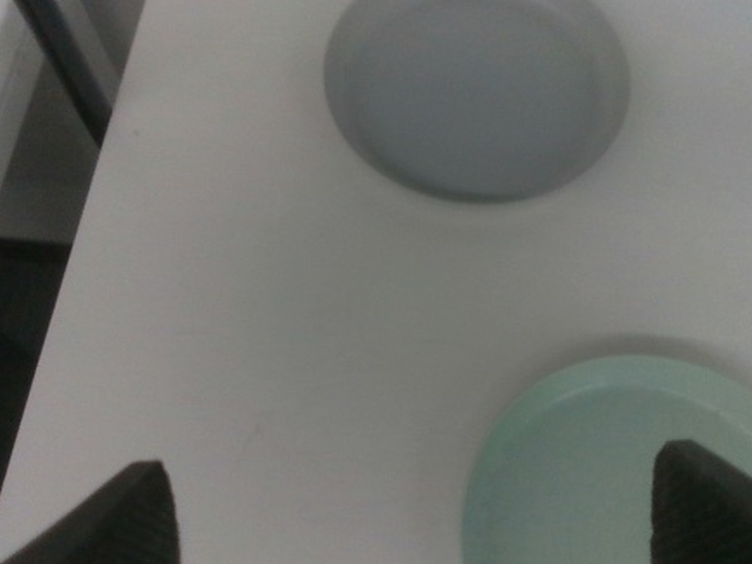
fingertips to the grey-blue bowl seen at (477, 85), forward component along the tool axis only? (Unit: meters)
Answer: 0.422 m
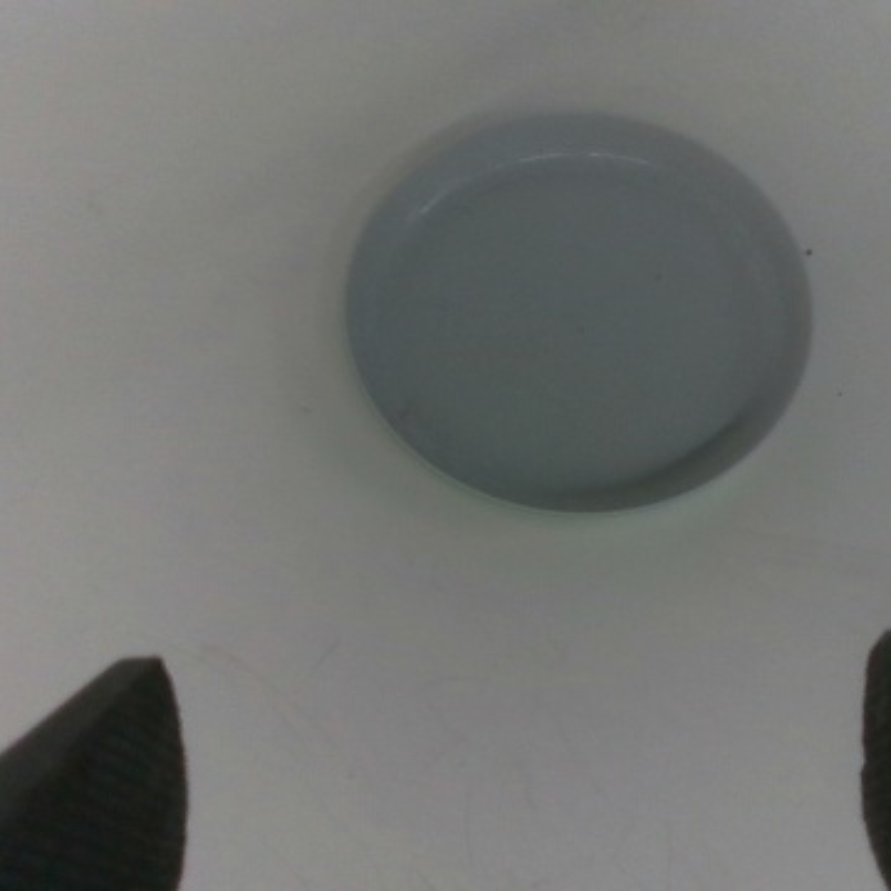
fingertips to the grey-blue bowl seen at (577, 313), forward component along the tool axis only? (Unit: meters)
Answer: 0.368 m
